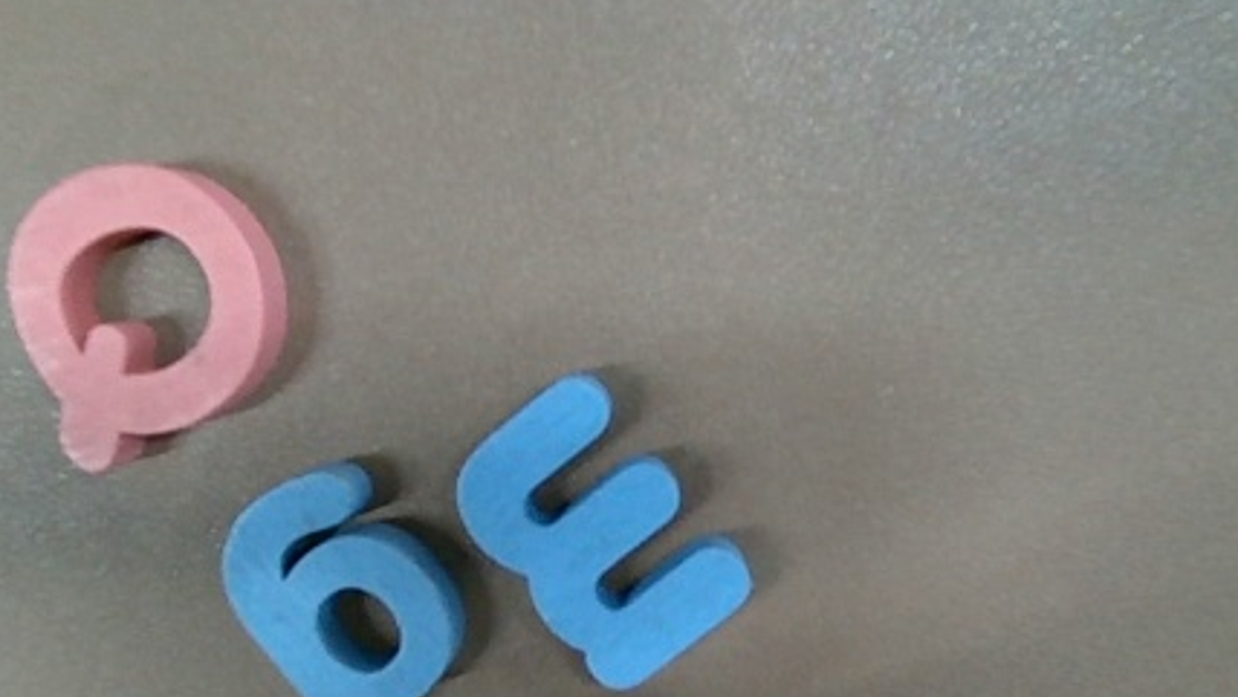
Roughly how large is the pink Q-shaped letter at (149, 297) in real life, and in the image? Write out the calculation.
Physical size: about 3.2 cm
Opposite edges: (99, 169), (199, 424)
Size in the image = sqrt((199 - 99)^2 + (424 - 169)^2) = 274 px
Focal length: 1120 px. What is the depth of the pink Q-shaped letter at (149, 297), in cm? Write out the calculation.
Distance from the camera = focal length * physical size / size in the image = 1120 * 3.2 / 274 = 13.1 cm
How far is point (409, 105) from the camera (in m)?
0.14
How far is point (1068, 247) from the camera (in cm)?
13.7
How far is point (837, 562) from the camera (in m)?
0.15
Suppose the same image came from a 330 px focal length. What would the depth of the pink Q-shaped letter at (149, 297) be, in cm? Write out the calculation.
Distance from the camera = focal length * physical size / size in the image = 330 * 3.2 / 274 = 3.9 cm
